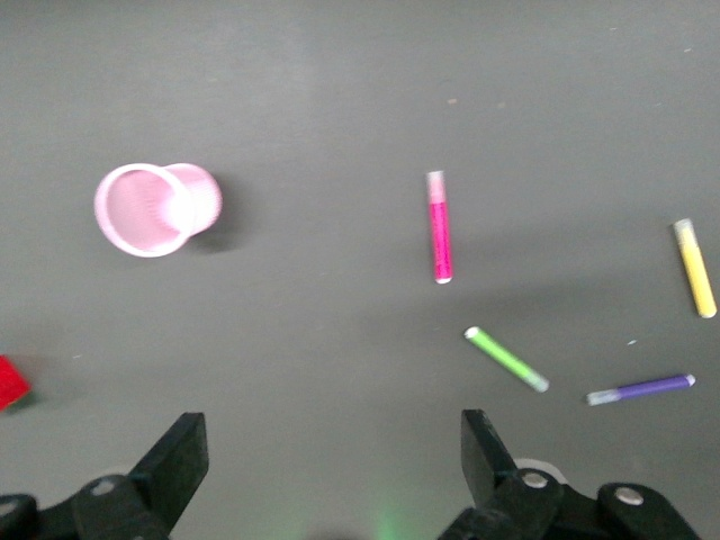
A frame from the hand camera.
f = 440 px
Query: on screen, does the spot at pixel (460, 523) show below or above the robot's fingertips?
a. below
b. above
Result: a
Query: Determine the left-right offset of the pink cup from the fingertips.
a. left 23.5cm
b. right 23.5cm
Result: a
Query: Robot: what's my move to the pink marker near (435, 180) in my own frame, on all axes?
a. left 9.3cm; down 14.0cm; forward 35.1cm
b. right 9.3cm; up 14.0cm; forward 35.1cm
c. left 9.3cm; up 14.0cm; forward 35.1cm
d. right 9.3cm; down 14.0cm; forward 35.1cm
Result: b
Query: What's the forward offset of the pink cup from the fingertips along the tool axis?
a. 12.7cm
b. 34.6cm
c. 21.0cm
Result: b
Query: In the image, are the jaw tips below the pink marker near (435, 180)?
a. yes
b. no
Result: a
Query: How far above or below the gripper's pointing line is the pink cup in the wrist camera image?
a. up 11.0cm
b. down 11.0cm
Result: a
